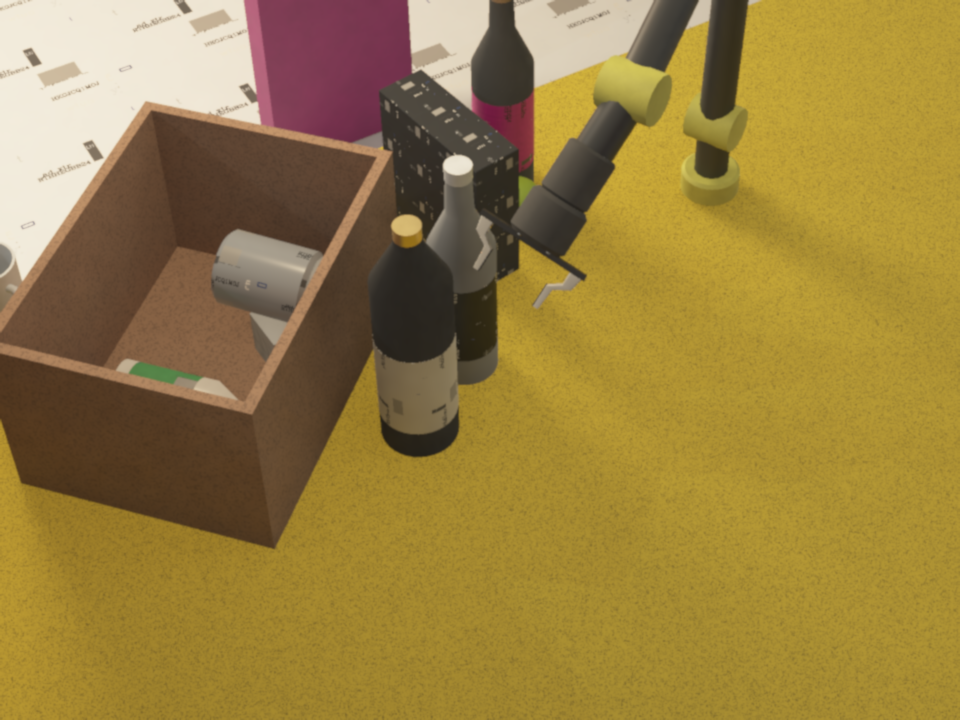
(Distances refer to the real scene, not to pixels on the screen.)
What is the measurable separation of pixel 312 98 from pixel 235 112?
0.278 meters

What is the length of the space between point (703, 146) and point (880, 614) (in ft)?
2.123

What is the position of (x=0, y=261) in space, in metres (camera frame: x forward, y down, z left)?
(2.171, -0.114, 0.554)

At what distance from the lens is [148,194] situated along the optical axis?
218.1 cm

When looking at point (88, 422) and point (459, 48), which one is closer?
point (88, 422)

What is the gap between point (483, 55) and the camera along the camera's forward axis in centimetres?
220.6

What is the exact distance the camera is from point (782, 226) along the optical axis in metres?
2.305

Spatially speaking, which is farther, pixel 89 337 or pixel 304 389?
pixel 89 337

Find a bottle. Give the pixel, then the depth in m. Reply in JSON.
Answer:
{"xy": [414, 344], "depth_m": 1.935}

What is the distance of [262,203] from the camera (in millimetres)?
2191

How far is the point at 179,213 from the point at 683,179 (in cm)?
61.8

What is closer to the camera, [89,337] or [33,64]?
[89,337]

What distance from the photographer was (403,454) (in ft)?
6.801

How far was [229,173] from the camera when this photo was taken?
85.51 inches

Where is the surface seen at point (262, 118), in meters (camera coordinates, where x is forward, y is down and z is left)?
(3.753, -0.482, 0.434)

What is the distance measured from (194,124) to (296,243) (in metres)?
0.191

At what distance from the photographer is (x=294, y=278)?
2062 millimetres

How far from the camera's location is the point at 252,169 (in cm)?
215.5
